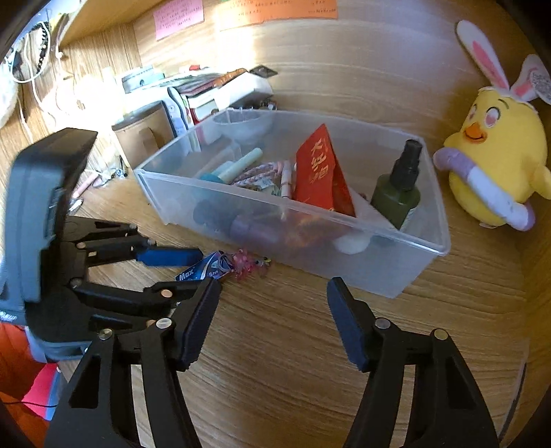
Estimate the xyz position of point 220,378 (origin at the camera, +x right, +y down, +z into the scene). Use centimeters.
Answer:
(-3.6, 10.4, 11.9)

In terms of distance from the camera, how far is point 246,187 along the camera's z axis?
22.6 cm

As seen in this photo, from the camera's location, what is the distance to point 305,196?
0.565 feet

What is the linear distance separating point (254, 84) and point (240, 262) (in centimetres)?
25.8

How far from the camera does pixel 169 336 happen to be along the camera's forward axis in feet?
0.219

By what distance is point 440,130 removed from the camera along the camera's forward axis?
229mm

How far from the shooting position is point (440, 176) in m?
0.243

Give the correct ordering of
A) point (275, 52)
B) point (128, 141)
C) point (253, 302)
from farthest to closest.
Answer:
1. point (275, 52)
2. point (128, 141)
3. point (253, 302)

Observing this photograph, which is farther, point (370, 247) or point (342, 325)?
point (370, 247)

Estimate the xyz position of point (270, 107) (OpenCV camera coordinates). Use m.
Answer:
(-0.003, -0.188, 0.290)

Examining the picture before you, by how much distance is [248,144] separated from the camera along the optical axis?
0.290 m

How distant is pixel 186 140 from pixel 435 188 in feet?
0.813

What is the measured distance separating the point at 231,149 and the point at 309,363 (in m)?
0.282

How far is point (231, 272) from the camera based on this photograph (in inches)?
6.98

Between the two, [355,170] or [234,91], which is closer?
[355,170]

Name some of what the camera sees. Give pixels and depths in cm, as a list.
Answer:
- blue box [203, 271]: 17.3 cm
- bin [406, 272]: 11.6 cm

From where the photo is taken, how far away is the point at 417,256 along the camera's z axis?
0.101m

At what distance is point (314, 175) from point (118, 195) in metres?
0.321
